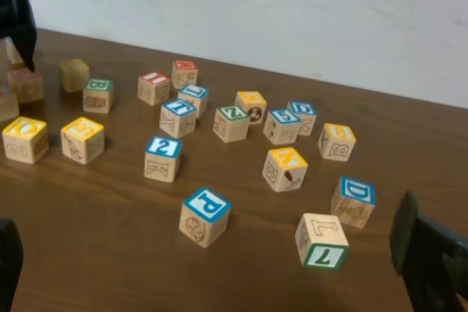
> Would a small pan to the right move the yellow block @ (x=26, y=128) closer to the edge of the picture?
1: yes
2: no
1
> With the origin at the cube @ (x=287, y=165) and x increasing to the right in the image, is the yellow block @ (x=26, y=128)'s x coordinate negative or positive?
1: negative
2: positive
1
